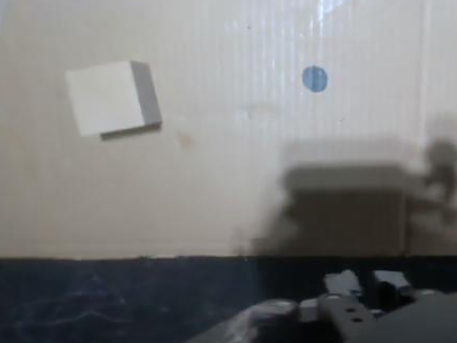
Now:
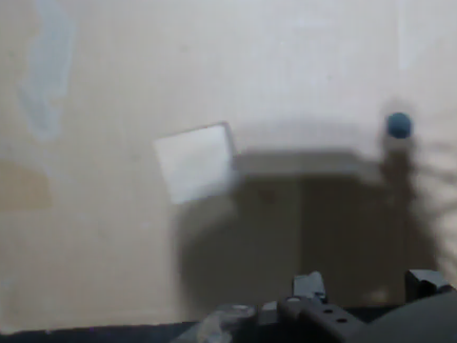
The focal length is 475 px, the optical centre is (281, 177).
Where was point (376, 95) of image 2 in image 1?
[294, 46]
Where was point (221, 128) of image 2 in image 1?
[129, 64]
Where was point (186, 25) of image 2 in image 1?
out of view
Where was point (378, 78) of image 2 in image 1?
[297, 30]
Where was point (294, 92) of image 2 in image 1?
[215, 39]
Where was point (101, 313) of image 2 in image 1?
[28, 245]
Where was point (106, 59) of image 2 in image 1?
[37, 0]
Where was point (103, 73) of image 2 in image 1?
[34, 13]
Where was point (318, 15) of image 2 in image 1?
out of view
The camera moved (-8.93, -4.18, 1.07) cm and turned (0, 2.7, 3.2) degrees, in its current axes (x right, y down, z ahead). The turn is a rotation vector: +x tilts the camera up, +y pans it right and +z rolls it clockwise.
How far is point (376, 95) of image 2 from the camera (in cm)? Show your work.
In image 1: (294, 46)
Lens distortion: small
With the camera's turn undone = (294, 46) rotated by (0, -2.7, -3.2) degrees = (264, 46)
Disparity in x = 264 - 376 = -112 px
Pixels from centre = 264 - 281 = -17 px
Depth = (focal length × move right - pixels from centre × move ahead) / disparity = (475 × (-8.93) - (-17) × 1.07) / (-112) = (-4241.75 - (-18.19)) / (-112) = -4223.56 / (-112) = 37.7 cm
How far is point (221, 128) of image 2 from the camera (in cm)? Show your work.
In image 1: (129, 64)
Lens distortion: small
With the camera's turn undone = (129, 64) rotated by (0, -2.7, -3.2) degrees = (98, 72)
Disparity in x = 98 - 221 = -123 px
Pixels from centre = 98 - 281 = -183 px
Depth = (focal length × move right - pixels from centre × move ahead) / disparity = (475 × (-8.93) - (-183) × 1.07) / (-123) = (-4241.75 - (-195.81)) / (-123) = -4045.94 / (-123) = 32.9 cm
